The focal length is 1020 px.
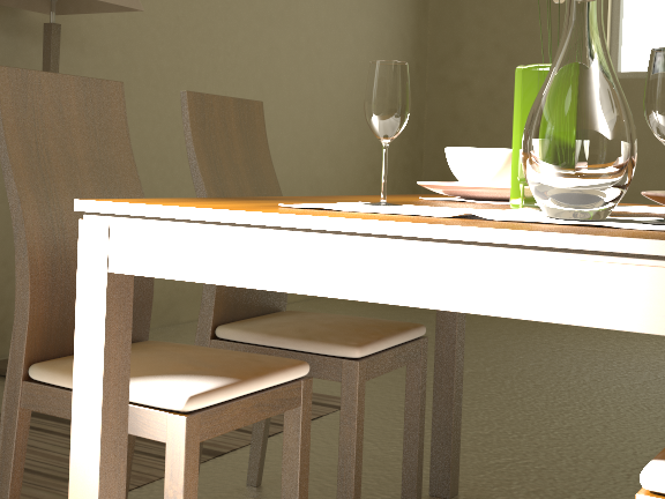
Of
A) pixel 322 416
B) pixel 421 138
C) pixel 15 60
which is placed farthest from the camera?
pixel 421 138

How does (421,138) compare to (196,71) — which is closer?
(196,71)

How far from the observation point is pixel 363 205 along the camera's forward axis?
1643 millimetres

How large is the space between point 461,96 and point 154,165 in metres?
3.27

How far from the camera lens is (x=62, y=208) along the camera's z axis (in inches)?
77.3

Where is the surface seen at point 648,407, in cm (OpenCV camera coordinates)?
(118, 58, 387)

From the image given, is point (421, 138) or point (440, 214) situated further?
point (421, 138)

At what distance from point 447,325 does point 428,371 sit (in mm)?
1717

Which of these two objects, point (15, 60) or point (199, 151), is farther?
point (15, 60)

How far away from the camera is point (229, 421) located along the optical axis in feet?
5.87

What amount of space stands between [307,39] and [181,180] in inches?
58.2

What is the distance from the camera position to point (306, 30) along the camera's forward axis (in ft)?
20.3

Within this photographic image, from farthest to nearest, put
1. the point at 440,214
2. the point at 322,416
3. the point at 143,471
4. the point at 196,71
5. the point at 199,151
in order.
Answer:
the point at 196,71 → the point at 322,416 → the point at 143,471 → the point at 199,151 → the point at 440,214

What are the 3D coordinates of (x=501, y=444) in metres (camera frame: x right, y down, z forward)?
(0.53, 0.61, 3.27)

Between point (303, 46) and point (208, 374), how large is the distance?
4.58 meters

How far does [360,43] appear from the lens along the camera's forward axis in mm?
6799

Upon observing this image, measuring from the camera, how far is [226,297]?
2.44 meters

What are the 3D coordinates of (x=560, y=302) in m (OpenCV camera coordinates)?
(0.26, 0.06, 1.16)

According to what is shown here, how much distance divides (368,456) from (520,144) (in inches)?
61.8

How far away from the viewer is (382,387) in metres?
4.02

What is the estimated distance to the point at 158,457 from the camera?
296cm

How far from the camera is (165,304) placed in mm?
5210

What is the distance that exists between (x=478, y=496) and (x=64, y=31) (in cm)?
279
